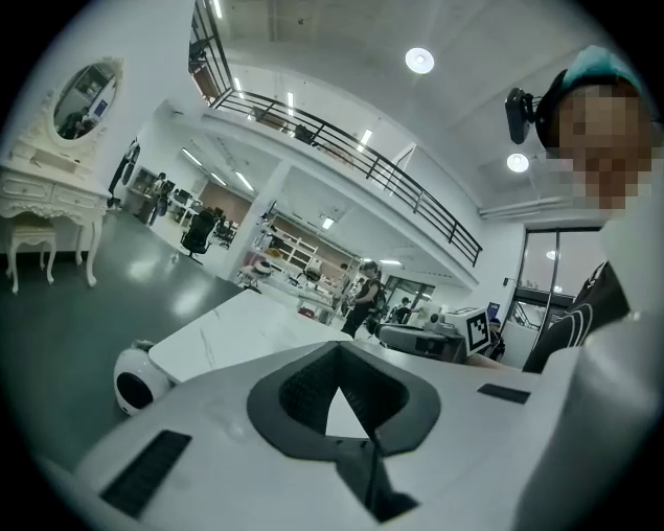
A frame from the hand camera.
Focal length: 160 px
Is the point at x=237, y=307 more distant from the camera than 0.35 m? Write 1 for yes and 0 for no.
1
From the camera's point of view, how much farther is the point at x=306, y=293 than the point at x=326, y=157 in m? A rough figure will do. Leave out the unit.
0.6
Next, the distance between the point at x=248, y=261 and the point at x=306, y=293. [m] A rough figure will do. Leave out the unit.
1.4
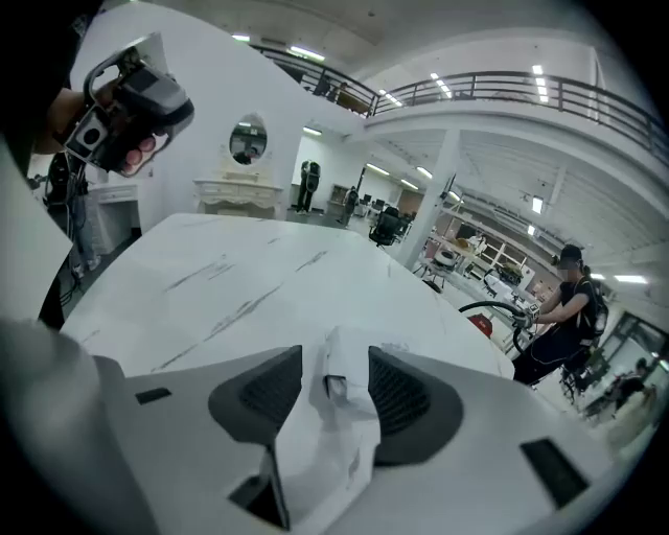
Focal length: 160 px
Is the point at x=423, y=302 more distant from the camera than 0.41 m? Write 1 for yes and 0 for no.
0
From the camera's point of view, how much farther is the point at x=388, y=243 than the point at x=361, y=394 in m? A rough figure will do. Leave out the unit.
3.2
Next, the distance between the point at x=361, y=394 and the point at x=388, y=243. [m] A rough figure will do. Leave out the unit.
3.5
